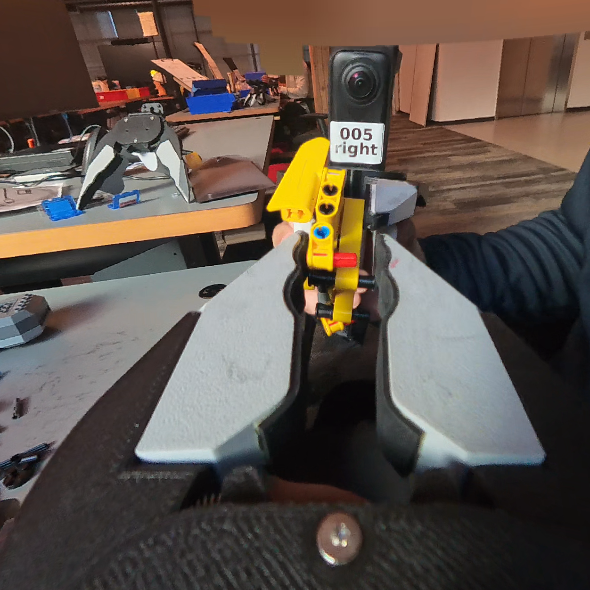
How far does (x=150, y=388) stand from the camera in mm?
80

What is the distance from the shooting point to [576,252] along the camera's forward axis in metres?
0.312

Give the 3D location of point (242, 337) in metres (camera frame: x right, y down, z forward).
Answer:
(-0.011, 0.009, 0.090)

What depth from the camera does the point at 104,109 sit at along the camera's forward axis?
4512mm

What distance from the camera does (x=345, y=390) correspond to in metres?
0.410

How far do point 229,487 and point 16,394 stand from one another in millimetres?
387

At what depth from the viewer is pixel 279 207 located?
147mm

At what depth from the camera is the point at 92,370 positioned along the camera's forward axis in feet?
1.254

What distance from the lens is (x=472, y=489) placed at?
0.201ft

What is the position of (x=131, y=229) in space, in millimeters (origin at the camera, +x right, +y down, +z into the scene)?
(-207, -88, 517)

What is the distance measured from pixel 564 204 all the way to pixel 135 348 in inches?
17.48

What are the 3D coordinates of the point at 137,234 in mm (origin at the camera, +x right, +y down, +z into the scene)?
(-201, -81, 522)

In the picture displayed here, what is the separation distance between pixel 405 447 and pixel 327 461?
0.996 ft

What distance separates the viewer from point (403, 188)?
178mm

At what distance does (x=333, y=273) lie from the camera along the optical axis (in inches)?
5.92

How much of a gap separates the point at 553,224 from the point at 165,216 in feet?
1.473
